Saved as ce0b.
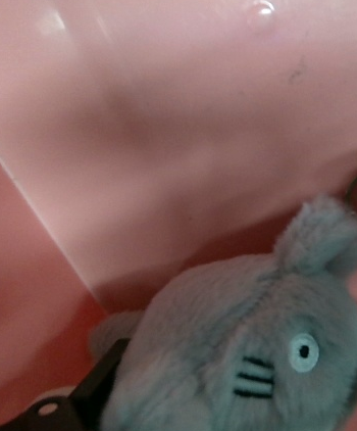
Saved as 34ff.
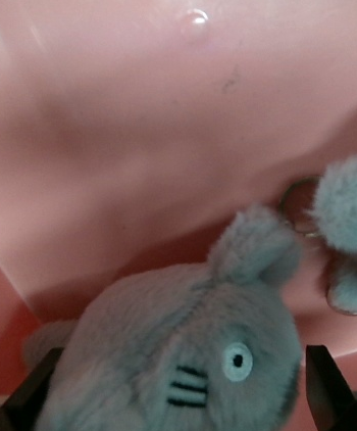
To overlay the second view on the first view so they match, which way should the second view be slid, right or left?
right

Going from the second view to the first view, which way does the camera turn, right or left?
left

